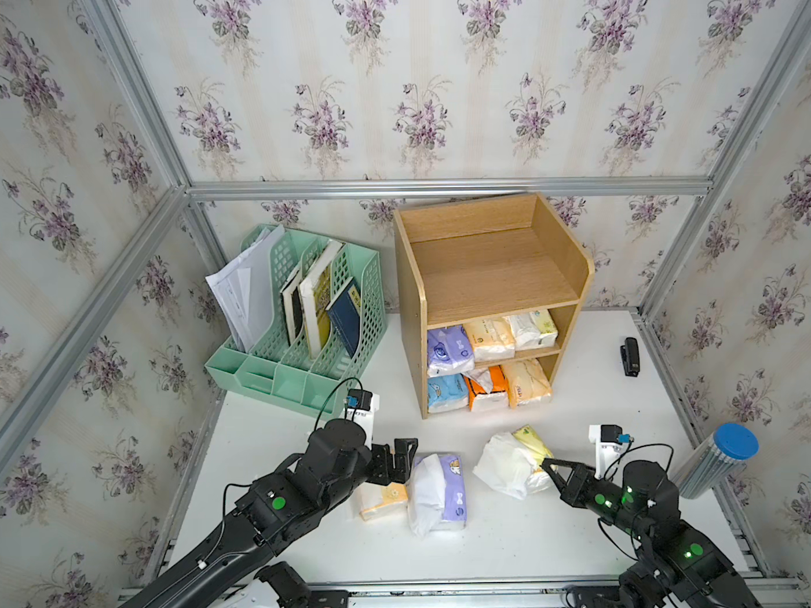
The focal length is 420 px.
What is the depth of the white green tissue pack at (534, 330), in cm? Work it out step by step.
True size ≈ 9.9 cm
Opposite edges: (511, 335), (556, 326)
Size in pixels = √((556 - 511)² + (335 - 326)²) = 46 px
Distance from the camera = focal length · true size / size in pixels = 420 · 9.9 / 46 = 90.4 cm
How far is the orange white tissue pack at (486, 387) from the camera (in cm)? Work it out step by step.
True size ≈ 10.4 cm
Opposite edges: (463, 387), (509, 387)
Size in pixels = 509 - 463 = 46 px
Distance from the camera = focal length · true size / size in pixels = 420 · 10.4 / 46 = 95.0 cm
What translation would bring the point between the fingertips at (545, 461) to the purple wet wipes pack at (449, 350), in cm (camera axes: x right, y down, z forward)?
-17.2, -20.3, 7.7
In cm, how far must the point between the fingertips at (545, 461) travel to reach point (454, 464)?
19.1
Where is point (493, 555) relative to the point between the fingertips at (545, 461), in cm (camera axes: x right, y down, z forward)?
-8.9, 19.5, 4.5
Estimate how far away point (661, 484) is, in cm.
57.8
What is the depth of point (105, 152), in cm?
75.1
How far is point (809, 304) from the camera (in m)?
0.760
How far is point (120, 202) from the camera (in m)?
0.790
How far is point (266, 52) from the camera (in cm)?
78.6
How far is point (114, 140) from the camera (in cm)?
76.9
